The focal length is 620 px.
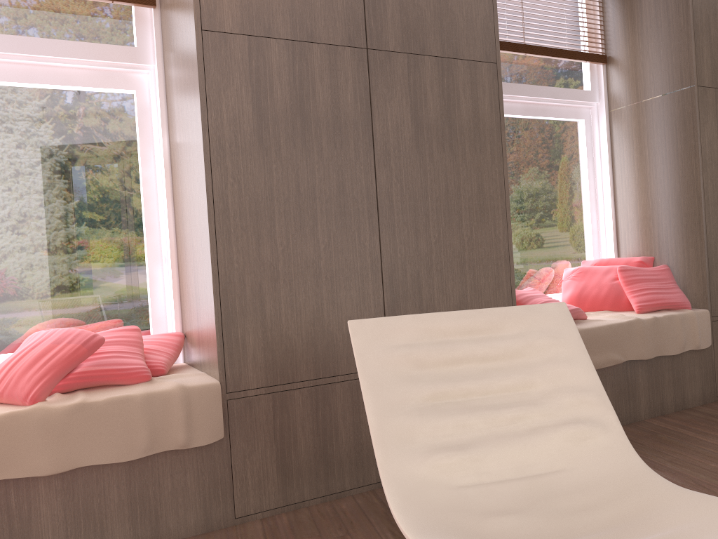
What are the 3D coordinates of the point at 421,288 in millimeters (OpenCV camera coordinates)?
(265, 79, 2652)

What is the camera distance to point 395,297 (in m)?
2.59

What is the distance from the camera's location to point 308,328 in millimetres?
2411

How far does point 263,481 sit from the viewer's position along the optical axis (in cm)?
232

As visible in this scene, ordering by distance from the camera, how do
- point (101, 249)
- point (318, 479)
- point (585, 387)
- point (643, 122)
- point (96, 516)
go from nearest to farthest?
point (585, 387)
point (96, 516)
point (318, 479)
point (101, 249)
point (643, 122)

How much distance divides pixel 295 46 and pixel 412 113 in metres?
0.57

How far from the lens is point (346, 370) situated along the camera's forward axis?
8.15 feet

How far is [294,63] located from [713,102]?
2595 mm

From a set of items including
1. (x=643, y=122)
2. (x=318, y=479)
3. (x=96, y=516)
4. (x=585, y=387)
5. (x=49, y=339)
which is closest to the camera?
(x=585, y=387)

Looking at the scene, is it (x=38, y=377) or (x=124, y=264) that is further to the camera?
(x=124, y=264)

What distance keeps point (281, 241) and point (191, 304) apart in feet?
1.71

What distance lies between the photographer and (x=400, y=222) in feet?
8.57

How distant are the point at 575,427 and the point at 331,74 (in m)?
1.61

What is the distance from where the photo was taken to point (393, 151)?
260cm

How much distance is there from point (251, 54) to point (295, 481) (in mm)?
1623

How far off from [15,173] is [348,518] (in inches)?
76.5

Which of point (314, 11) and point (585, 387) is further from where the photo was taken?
point (314, 11)

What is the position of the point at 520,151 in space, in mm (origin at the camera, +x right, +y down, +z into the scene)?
(1004, -730, 3864)

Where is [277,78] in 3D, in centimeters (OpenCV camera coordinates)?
(-31, -73, 238)

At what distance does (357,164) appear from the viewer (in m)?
2.53

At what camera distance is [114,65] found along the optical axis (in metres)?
2.73

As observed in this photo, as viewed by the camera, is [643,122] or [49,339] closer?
[49,339]

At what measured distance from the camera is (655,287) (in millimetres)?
3571
